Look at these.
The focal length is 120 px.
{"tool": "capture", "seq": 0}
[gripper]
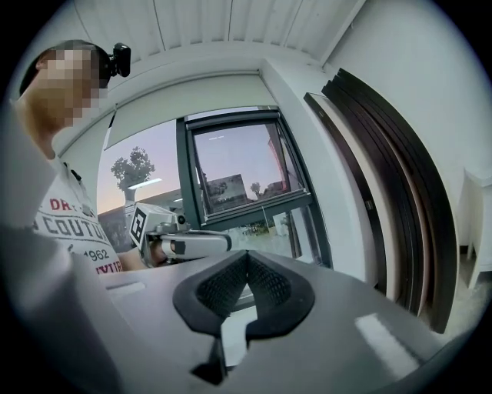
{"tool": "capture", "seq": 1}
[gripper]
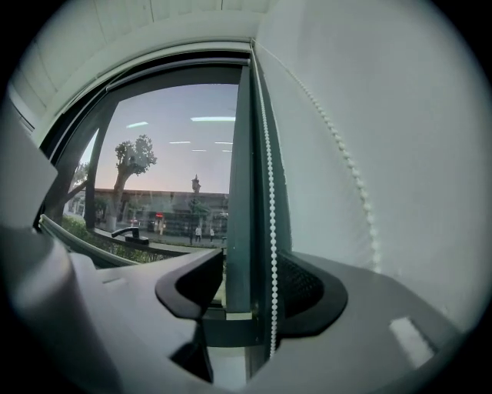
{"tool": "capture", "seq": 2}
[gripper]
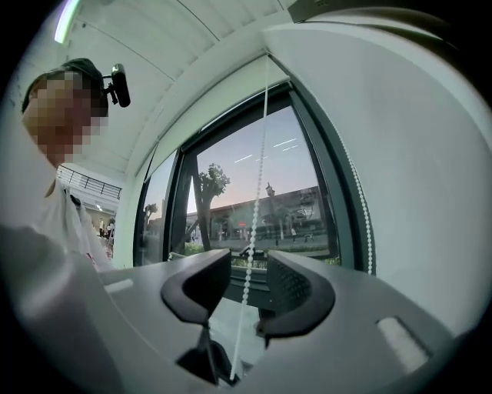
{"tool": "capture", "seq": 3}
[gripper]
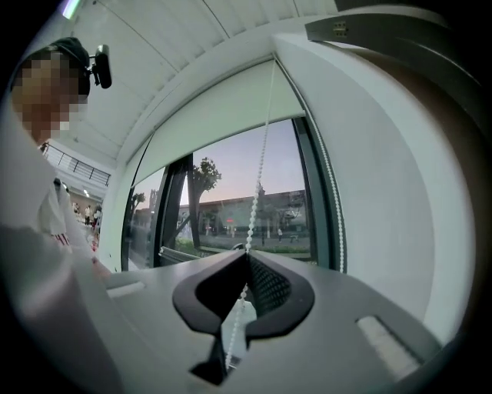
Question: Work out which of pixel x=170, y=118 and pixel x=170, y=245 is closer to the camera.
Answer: Pixel x=170, y=245, by the look of it.

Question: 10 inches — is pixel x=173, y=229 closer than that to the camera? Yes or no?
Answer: no

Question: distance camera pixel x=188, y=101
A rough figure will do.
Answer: I'd say 39 inches.

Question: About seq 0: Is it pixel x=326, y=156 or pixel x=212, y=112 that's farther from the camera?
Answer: Pixel x=212, y=112 is more distant.

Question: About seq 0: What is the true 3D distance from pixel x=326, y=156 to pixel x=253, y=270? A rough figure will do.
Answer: Looks like 32 inches.

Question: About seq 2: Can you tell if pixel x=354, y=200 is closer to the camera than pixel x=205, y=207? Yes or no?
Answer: yes

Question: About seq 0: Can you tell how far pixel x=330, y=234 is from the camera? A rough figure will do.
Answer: It's 30 inches away.

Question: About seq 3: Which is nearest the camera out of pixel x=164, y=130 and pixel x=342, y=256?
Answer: Looks like pixel x=342, y=256.

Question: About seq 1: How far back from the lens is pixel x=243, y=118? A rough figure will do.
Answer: Maybe 8 inches.

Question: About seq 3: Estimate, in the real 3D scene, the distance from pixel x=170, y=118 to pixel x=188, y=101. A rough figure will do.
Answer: Looks like 13 inches.

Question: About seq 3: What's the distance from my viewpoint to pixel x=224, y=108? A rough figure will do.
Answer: The depth is 23 inches.

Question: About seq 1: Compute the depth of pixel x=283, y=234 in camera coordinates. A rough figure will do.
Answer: Looks like 5 inches.

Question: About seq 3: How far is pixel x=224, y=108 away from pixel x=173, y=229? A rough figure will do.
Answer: Straight line: 31 inches.

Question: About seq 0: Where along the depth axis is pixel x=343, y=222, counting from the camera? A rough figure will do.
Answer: 25 inches, roughly.

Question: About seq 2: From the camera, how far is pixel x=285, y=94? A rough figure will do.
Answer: Roughly 17 inches.

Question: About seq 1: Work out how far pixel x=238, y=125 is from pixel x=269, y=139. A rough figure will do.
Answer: That's roughly 3 inches.

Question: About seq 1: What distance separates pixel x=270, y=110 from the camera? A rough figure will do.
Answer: 7 inches, roughly.

